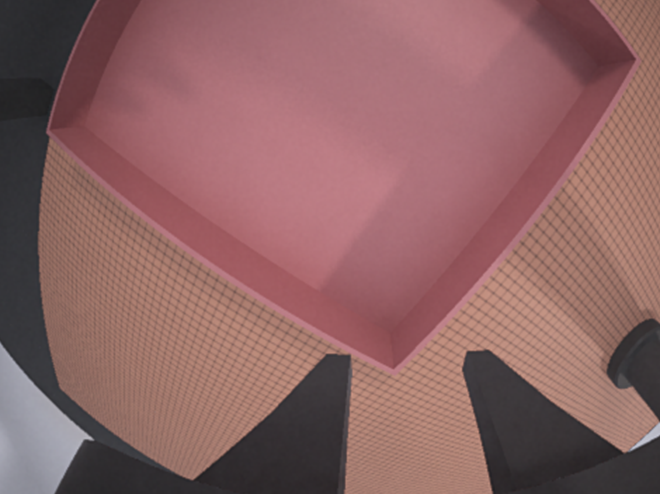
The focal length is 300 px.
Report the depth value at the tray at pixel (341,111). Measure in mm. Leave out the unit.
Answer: 160
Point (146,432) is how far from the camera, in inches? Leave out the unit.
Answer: 12.9
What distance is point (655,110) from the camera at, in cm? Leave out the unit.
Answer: 11.4
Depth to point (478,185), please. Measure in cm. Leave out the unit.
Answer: 16.3
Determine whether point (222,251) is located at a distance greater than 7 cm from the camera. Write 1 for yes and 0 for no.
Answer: 1
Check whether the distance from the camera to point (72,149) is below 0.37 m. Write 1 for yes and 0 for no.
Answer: 1
